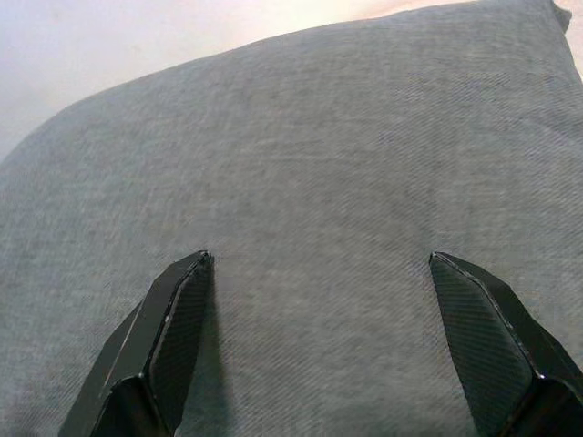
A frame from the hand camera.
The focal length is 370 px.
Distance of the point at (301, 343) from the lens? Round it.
4 inches.
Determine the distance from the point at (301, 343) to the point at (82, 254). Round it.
3 inches.
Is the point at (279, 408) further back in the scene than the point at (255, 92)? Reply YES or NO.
NO.
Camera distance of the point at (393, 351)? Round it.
4 inches.
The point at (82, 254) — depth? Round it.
5 inches.
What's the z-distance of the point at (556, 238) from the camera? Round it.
4 inches.
